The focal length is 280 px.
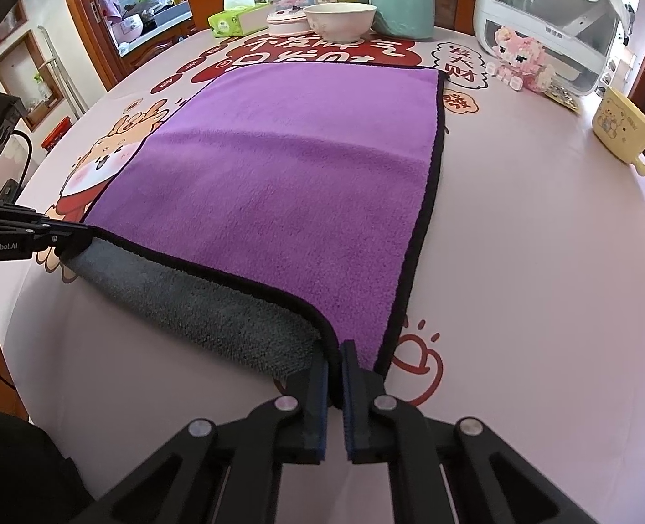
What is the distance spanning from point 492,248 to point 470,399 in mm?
93

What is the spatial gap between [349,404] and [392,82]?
298 mm

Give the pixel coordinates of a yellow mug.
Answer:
(623, 133)

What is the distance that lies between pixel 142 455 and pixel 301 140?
0.811 feet

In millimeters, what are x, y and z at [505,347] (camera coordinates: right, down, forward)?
(100, 46, 122)

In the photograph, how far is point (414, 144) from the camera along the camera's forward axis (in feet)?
0.634

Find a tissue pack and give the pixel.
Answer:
(235, 20)

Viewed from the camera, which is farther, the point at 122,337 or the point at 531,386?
the point at 122,337

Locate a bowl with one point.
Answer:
(338, 20)

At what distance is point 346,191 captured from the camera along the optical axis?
0.175 metres

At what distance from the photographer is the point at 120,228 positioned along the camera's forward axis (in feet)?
0.604

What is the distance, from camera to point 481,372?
0.390 ft

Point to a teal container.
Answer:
(405, 11)

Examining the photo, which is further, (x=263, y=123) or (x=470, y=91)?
(x=470, y=91)

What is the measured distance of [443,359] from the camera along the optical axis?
12.5 cm

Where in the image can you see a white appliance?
(551,20)

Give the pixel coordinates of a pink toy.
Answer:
(520,59)

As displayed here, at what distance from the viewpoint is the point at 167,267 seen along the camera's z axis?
0.516 ft

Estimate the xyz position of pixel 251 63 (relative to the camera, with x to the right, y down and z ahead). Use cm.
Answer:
(-10.5, -28.9, 32.1)

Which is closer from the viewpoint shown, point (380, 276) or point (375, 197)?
point (380, 276)

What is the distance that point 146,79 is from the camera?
0.395 metres

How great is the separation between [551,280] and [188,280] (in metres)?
0.228

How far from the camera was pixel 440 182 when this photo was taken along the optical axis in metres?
0.179
